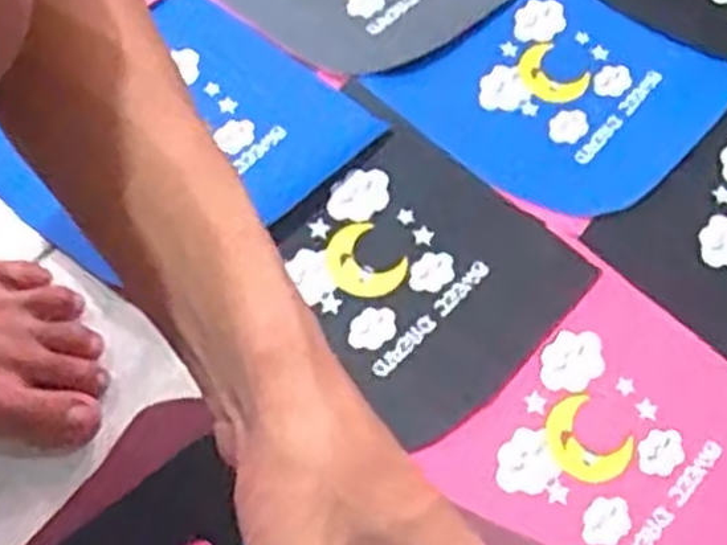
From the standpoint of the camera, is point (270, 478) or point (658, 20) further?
point (658, 20)

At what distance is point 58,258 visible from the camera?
0.636 metres

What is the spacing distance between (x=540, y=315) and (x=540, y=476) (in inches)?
3.89

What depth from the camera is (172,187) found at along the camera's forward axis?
1.177 ft

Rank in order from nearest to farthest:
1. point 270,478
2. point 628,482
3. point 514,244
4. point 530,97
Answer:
point 270,478, point 628,482, point 514,244, point 530,97

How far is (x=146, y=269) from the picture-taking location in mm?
364

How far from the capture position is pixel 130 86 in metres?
0.377

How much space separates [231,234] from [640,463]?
1.136ft

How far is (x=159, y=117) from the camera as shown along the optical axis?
37.4 centimetres

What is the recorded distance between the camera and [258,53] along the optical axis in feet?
2.347

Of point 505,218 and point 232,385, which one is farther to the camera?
point 505,218

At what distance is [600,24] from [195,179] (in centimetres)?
48.9

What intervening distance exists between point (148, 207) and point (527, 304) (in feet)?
1.078

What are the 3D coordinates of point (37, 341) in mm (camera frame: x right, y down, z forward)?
(-188, 40, 586)

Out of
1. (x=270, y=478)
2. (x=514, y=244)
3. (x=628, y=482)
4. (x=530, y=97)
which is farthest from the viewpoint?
(x=530, y=97)

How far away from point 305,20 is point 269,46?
0.130ft

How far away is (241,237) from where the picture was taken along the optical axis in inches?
13.77

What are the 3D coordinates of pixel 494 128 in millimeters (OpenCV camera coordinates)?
(92, -101, 704)

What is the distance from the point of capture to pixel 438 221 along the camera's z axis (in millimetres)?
660

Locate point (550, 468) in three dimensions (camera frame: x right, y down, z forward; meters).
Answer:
(0.107, 0.112, 0.592)

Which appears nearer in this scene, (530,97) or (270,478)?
(270,478)

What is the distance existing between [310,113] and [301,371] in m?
0.393

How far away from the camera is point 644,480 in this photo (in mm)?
594
